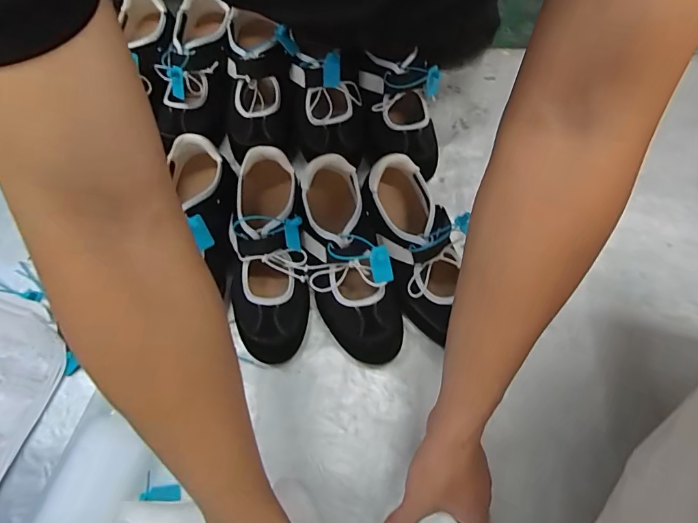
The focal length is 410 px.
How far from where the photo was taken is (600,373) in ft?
1.593

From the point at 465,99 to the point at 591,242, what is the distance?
428mm

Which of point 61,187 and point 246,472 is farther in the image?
point 246,472

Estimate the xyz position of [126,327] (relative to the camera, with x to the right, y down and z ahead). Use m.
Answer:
(-0.127, 0.038, 0.235)

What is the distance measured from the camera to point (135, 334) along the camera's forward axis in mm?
239

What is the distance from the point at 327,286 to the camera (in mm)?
464

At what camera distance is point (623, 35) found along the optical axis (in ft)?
0.671

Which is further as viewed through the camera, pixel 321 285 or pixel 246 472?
pixel 321 285

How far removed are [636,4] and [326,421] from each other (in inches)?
17.49

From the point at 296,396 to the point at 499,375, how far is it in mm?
257

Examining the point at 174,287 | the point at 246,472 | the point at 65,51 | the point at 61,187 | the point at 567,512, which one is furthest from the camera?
the point at 567,512

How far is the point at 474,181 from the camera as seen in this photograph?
57.7 centimetres

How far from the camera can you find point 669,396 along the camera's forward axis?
1.474 feet

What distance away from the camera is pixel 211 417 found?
0.277 meters

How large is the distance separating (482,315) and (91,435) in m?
0.427

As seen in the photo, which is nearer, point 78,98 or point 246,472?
point 78,98

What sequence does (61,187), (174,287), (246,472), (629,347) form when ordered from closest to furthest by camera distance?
1. (61,187)
2. (174,287)
3. (246,472)
4. (629,347)

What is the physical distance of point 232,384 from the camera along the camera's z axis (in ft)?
0.967

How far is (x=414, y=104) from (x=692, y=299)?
431mm

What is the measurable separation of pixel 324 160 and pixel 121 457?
38.7 centimetres

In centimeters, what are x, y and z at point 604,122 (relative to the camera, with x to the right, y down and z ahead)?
(14.2, -7.7, 22.8)

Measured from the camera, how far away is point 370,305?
45.4cm

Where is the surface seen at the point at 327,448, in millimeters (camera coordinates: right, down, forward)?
(-24, 209, 461)
